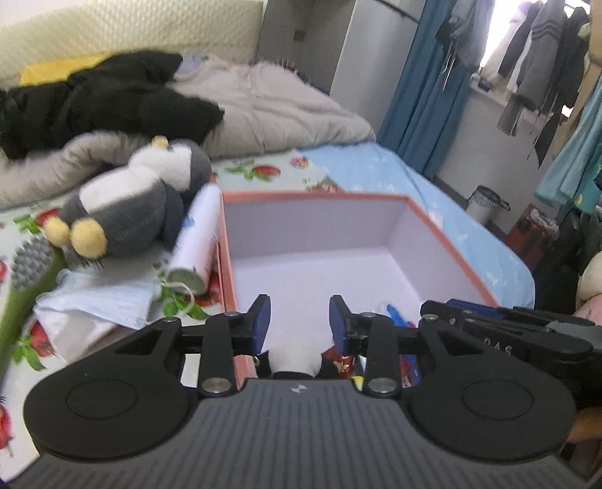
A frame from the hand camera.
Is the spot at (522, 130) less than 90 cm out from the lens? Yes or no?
No
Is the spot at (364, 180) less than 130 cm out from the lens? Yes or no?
Yes
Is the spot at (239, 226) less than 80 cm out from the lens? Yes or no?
Yes
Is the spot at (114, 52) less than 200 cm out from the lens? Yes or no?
Yes
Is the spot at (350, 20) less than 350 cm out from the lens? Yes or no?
Yes
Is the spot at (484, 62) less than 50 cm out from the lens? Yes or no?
No
